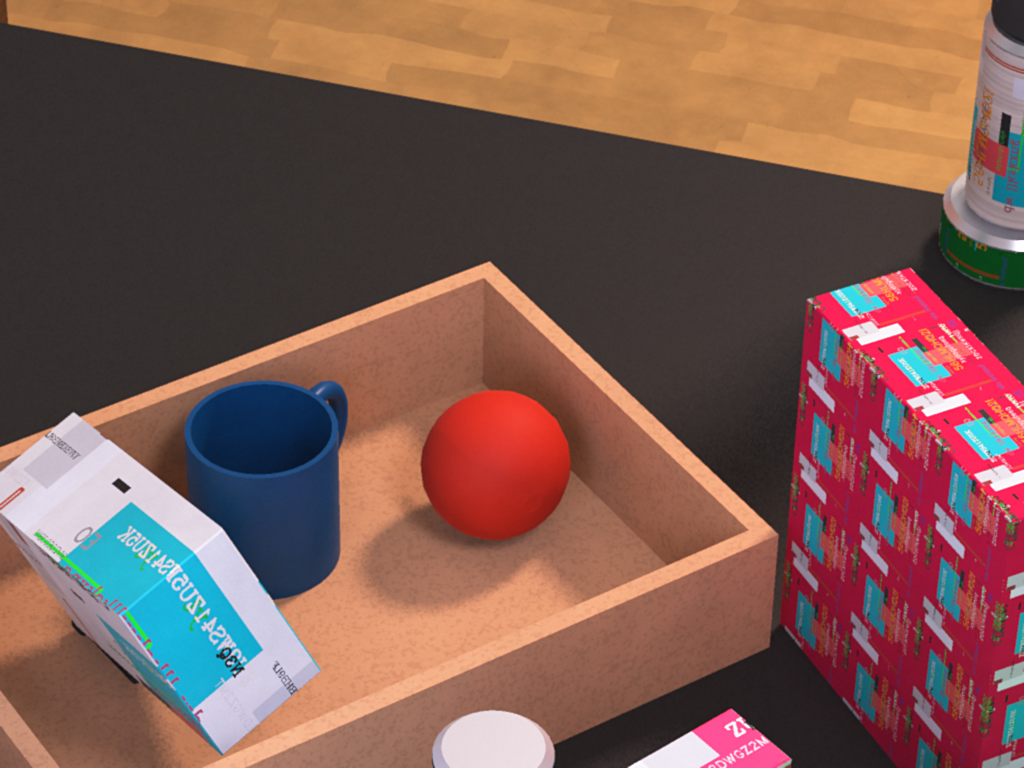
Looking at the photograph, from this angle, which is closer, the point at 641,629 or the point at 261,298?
the point at 641,629

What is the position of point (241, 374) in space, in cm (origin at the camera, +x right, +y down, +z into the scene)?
(-13.9, -0.5, 184.7)

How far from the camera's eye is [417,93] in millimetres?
3453

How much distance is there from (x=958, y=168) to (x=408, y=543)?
1.615 meters

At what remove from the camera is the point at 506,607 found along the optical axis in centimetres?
181.5

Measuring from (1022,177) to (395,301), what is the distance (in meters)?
0.363

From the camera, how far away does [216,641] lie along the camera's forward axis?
163.2 cm

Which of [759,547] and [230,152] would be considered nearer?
[759,547]

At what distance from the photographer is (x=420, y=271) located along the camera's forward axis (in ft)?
6.682

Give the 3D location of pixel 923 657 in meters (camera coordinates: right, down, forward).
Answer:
(0.192, 0.127, 1.676)

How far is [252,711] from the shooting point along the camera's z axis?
65.15 inches

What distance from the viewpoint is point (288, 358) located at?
1.860 meters

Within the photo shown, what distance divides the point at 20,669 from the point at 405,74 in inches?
69.48

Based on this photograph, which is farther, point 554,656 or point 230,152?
point 230,152

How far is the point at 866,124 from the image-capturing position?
3424mm

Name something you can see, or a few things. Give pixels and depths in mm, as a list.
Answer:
- box [152, 582]: 1608 mm

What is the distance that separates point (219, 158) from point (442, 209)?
14.1 cm

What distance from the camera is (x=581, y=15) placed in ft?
11.691
